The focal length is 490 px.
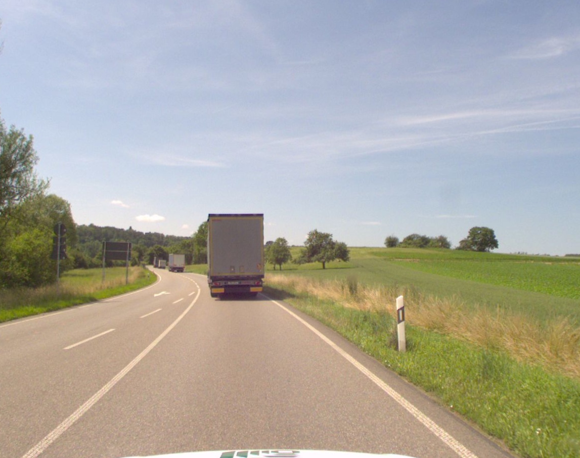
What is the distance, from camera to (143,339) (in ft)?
34.1

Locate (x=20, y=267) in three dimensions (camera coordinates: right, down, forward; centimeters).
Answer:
(-1813, 255, 3150)

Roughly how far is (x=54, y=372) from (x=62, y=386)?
41.0 inches

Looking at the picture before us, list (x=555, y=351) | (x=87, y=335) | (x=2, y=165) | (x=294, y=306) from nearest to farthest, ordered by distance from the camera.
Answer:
(x=555, y=351), (x=87, y=335), (x=294, y=306), (x=2, y=165)

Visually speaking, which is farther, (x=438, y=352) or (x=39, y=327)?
(x=39, y=327)

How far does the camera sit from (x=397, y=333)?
8.88 meters

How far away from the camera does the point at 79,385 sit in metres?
6.12

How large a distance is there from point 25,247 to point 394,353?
29.4 m

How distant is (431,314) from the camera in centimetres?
1036

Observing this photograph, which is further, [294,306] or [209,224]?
[209,224]

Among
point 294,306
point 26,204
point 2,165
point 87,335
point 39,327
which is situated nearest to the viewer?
point 87,335

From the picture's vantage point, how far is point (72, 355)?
8348 millimetres

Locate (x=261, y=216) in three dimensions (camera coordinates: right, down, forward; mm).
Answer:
(-1384, -526, 22325)

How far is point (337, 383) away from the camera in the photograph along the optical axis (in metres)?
6.35

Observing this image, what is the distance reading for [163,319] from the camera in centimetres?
1441

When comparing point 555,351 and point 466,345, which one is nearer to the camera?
point 555,351

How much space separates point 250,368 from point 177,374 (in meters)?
1.09

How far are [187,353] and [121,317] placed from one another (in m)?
7.33

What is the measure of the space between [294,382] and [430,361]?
7.15 ft

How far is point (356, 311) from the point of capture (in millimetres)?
14475

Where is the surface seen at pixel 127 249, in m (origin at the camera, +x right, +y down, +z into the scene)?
(-14.20, 1.82, 41.55)

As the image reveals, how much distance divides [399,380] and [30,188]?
86.1ft

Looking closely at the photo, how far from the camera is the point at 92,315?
51.6 ft
